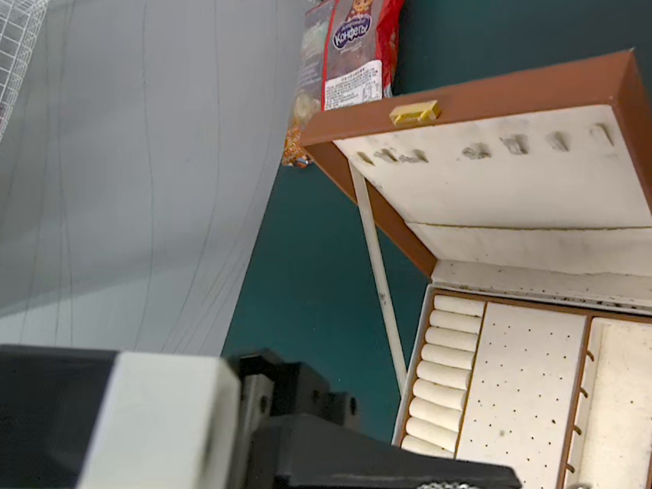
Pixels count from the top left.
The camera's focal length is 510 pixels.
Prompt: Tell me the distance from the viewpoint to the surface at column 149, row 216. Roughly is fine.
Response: That's 80 centimeters.

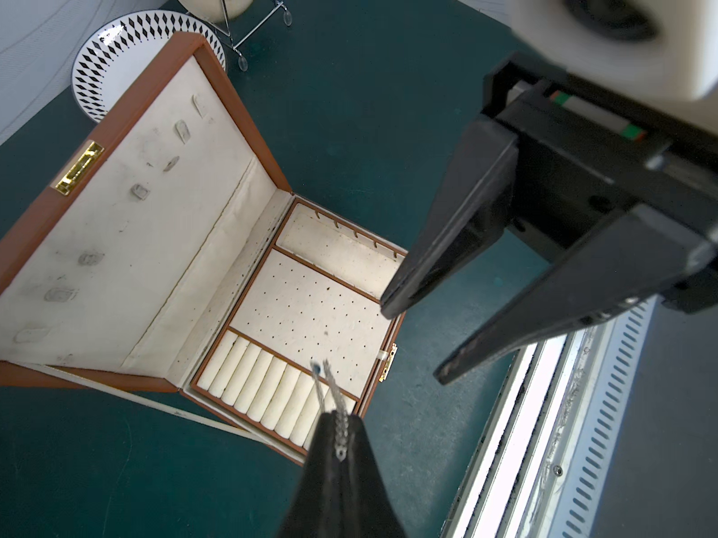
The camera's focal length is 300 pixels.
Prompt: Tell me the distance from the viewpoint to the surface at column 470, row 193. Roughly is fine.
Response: That's 11 centimeters.

